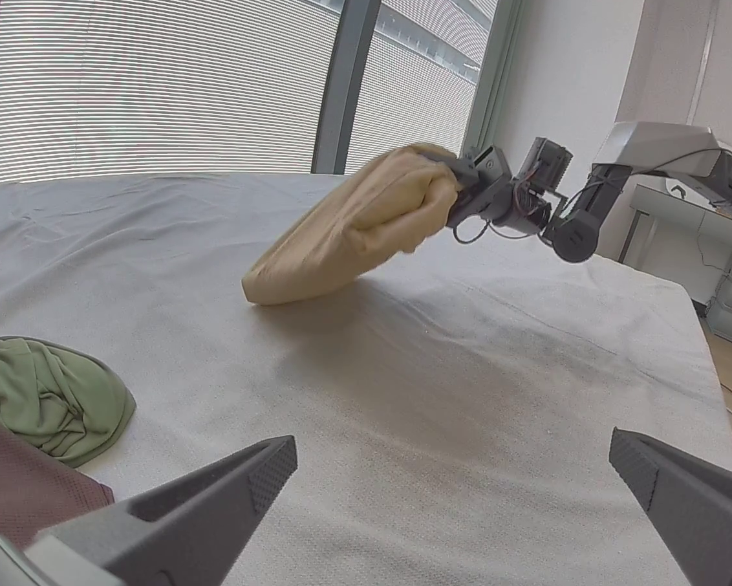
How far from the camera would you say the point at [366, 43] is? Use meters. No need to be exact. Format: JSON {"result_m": 1.23}
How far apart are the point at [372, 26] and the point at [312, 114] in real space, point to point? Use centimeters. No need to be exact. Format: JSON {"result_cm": 47}
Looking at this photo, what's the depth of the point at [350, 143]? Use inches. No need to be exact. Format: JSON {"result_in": 59}
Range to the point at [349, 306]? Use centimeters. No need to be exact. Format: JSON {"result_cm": 44}
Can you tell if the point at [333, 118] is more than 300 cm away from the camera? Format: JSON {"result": false}
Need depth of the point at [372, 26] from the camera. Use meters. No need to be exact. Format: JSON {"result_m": 1.20}
